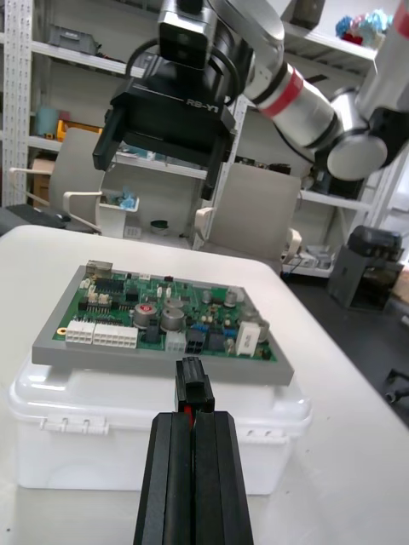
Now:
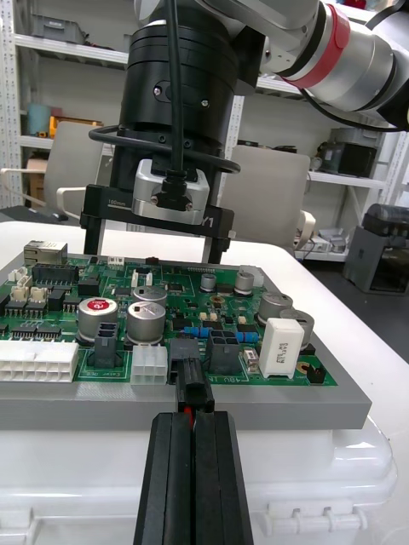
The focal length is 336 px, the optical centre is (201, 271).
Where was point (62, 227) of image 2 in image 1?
[76, 234]
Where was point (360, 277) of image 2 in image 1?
[342, 293]
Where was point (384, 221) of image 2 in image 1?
[368, 243]
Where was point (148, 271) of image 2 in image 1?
[167, 286]
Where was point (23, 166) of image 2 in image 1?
[28, 165]
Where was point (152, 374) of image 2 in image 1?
[177, 347]
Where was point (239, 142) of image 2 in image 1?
[236, 159]
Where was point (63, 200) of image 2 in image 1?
[69, 203]
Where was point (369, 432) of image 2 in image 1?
[296, 391]
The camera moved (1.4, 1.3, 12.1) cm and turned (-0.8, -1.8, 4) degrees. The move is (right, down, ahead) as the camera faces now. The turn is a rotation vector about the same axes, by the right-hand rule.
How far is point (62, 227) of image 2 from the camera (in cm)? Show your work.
Same point in image 1: (76, 234)
Lens distortion: small
Corrected for the turn = (76, 234) rotated by (0.8, 1.8, -4) degrees = (85, 238)
Shift in x = 85 − 62 = 23 px
Pixels from centre = 85 − 201 = -116 px
Depth = (focal length × move right − pixels from centre × move ahead) ÷ shift = (336 × 1.4 − (-116) × 12.1) ÷ 23 = (470.4 − (-1403.6)) ÷ 23 = 1874 ÷ 23 = 81.5 cm
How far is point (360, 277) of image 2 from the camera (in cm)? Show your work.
Same point in image 1: (342, 293)
Lens distortion: small
Corrected for the turn = (342, 293) rotated by (0.8, 1.8, -4) degrees = (356, 278)
Shift in x = 356 − 360 = -4 px, too small to triangulate
Estimated depth ≈ 262.3 cm
